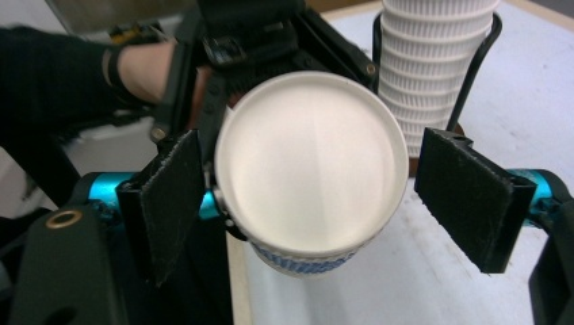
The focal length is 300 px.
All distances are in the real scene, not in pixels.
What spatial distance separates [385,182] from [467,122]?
0.968 feet

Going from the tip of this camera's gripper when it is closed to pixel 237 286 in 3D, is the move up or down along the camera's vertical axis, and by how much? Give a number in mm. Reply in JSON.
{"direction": "down", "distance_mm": 93}

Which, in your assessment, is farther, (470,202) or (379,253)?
(379,253)

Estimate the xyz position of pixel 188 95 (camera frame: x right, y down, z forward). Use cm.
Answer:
(-5.1, -3.5, 15.4)

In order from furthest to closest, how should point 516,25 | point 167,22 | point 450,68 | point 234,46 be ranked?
point 167,22
point 516,25
point 450,68
point 234,46

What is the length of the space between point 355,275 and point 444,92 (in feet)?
0.521

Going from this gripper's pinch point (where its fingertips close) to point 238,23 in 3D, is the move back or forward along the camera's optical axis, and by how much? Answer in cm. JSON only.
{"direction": "forward", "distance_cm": 3.8}

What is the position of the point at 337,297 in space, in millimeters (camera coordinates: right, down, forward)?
(38, 101, 220)

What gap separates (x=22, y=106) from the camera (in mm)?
289

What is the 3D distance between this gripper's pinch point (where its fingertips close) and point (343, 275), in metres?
0.148

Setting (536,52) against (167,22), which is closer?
(536,52)

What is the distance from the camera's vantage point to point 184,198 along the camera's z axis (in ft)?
0.279

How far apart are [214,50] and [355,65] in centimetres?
7.4

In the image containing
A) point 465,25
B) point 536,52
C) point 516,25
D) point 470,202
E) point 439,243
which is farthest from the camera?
point 516,25

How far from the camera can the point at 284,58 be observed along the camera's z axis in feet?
0.526

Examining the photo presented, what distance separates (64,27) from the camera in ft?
7.709

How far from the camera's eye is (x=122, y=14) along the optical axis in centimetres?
238.1

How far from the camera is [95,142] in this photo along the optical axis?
1.481 meters

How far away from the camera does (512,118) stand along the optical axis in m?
0.319

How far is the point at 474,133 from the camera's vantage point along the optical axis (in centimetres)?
31.1

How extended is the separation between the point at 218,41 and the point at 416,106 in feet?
0.554

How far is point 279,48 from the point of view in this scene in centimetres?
15.7

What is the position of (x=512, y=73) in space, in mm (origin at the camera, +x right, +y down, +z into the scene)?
(288, -113, 373)

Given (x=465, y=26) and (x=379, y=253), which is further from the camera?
(x=379, y=253)

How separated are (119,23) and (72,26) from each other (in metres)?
0.360

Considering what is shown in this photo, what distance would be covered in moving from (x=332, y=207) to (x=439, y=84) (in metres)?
0.187

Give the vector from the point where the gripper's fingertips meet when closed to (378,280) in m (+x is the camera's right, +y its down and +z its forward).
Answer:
(0.061, 0.084, 0.111)
